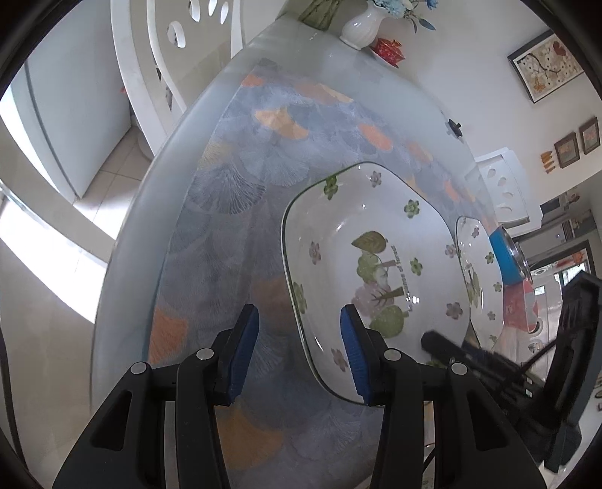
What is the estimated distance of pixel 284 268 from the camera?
0.151 meters

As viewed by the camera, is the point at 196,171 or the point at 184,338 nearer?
the point at 184,338

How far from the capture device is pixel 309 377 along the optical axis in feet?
0.443

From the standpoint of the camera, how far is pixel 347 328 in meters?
0.098

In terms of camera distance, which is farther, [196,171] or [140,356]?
[196,171]

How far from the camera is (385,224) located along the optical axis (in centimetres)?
17.9

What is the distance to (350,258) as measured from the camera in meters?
0.157

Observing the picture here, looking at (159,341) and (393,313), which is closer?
(159,341)

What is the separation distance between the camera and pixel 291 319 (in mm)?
143

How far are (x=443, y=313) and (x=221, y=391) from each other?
179 millimetres

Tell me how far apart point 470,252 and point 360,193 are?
0.248 metres

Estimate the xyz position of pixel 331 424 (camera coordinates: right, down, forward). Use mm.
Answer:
(23, 122, 129)

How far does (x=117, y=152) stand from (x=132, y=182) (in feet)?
0.755

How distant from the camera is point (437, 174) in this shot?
33.4 centimetres

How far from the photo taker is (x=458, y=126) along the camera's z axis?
1.953ft

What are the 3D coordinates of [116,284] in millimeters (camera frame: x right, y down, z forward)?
(-106, 19, 104)

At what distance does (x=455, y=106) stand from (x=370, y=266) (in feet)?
3.169
